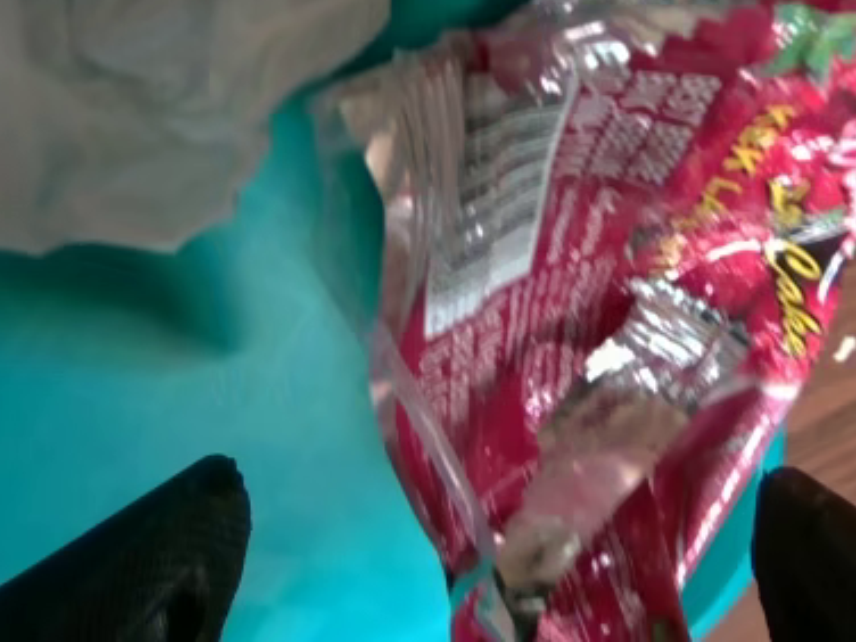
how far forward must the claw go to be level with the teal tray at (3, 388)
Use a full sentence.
The forward distance from the fingertips along the tool axis to the teal tray at (3, 388) is 0.01 meters.
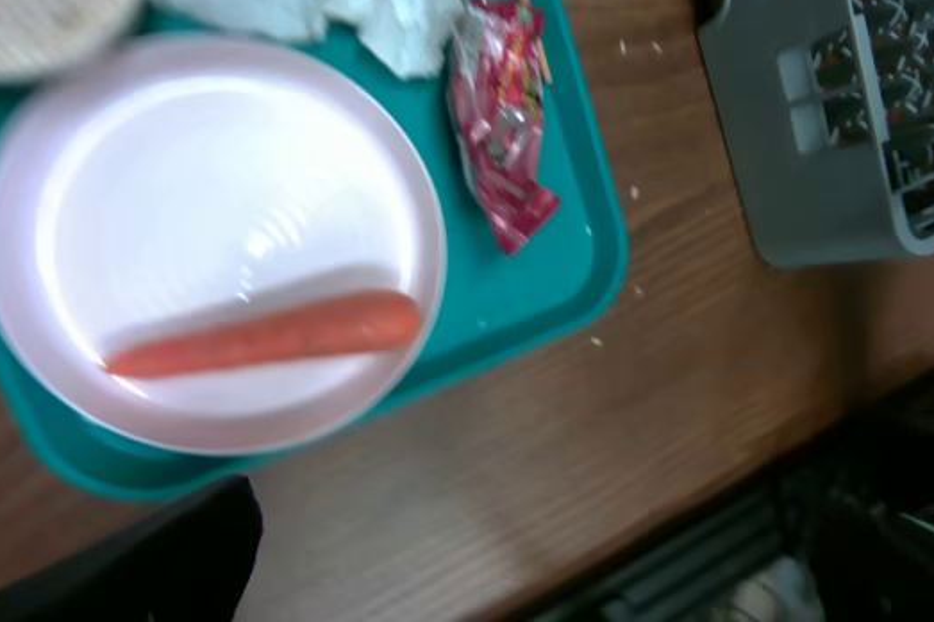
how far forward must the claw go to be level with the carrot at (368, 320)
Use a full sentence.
The forward distance from the fingertips along the tool axis to the carrot at (368, 320) is 0.17 meters.
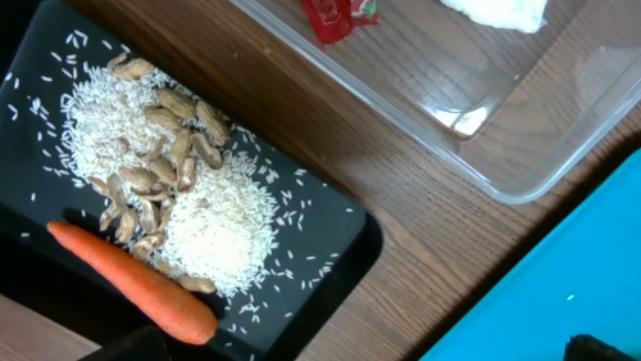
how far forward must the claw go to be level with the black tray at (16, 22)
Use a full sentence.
The forward distance from the fingertips along the tool axis to the black tray at (16, 22) is 0.20 meters.
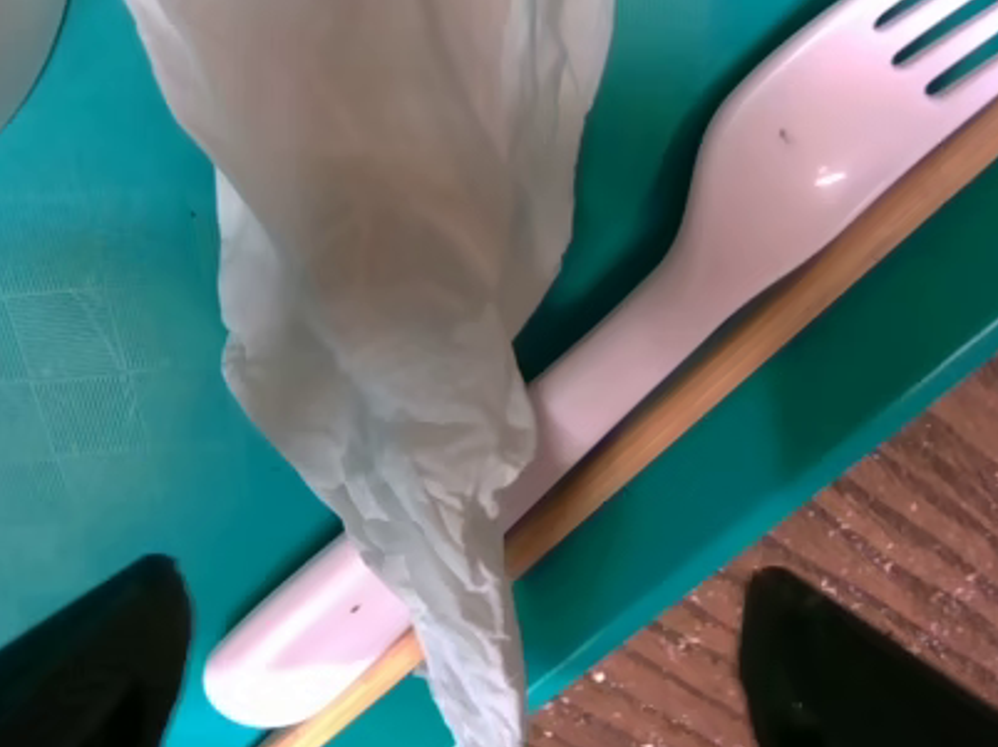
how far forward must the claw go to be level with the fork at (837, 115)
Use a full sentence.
The forward distance from the fingertips along the tool axis to the fork at (837, 115) is 0.03 meters.
